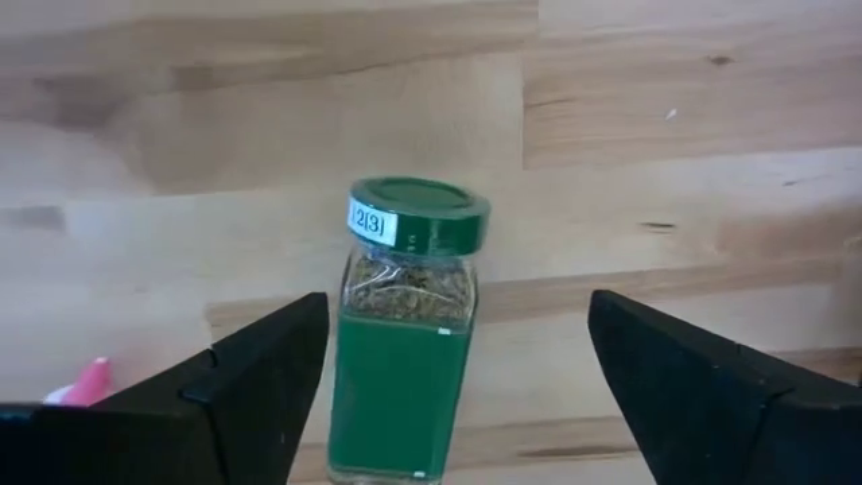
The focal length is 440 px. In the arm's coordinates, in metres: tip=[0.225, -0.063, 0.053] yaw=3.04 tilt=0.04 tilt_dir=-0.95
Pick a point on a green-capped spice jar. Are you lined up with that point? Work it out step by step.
Green-capped spice jar: at (404, 344)
Going straight down, the gripper lands at: (464, 275)
Error right in the image: about -0.018 m
Error up in the image: about -0.021 m
Image right, in the arm's axes = (cos(yaw), sin(yaw)) = (cos(3.04), sin(3.04)) = (-0.995, 0.101)
Image up, in the arm's axes = (-sin(yaw), cos(yaw)) = (-0.101, -0.995)
Move = error right * image right + error up * image up = -0.018 * (-0.995, 0.101) + (-0.021) * (-0.101, -0.995) = (0.020, 0.019) m
New position = tip + move = (0.225, -0.063) + (0.020, 0.019) = (0.245, -0.044) m
Length of the move = sqrt(0.020^2 + 0.019^2) = 0.028 m
Lined up (within 0.02 m)? 0.028 >= 0.02, so no
